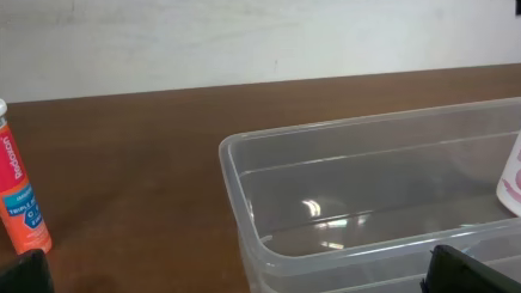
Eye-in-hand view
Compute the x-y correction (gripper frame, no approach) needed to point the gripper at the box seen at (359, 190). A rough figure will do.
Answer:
103 mm right; 127 mm down
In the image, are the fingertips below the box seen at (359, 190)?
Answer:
yes
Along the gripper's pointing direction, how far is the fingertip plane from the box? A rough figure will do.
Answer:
around 216 mm
